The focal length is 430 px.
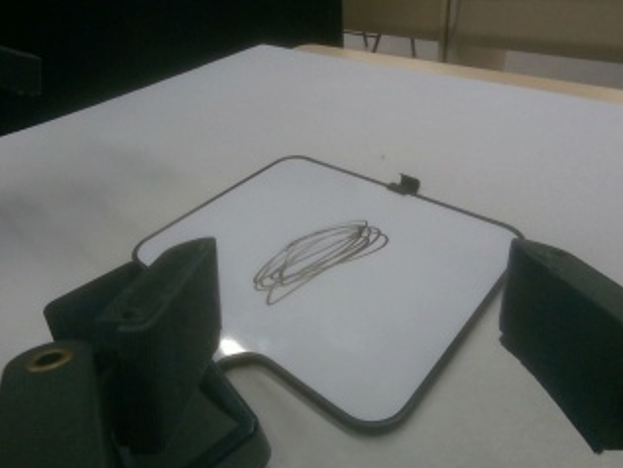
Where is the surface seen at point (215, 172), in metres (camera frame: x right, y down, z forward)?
(-0.082, -0.053, 0.368)

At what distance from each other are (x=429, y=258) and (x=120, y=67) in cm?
58.9

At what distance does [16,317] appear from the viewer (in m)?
0.25

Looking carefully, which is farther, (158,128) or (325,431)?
(158,128)

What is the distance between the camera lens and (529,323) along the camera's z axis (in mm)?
86

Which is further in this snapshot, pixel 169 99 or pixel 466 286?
pixel 169 99

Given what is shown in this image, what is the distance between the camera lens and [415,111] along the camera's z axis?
0.43 meters

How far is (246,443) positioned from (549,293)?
112 mm

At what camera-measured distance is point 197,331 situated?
8.1cm

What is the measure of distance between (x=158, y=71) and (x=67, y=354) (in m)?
0.71

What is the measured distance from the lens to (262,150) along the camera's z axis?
39.1 centimetres

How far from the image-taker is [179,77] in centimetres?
57.5

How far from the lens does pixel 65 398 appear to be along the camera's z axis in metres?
0.06

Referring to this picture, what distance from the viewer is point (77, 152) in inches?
16.74

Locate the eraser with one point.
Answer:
(230, 431)

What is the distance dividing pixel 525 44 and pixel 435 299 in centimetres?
114.4

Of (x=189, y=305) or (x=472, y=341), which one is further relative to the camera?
(x=472, y=341)

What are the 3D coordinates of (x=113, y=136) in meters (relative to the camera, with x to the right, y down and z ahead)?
(-0.206, -0.101, 0.448)
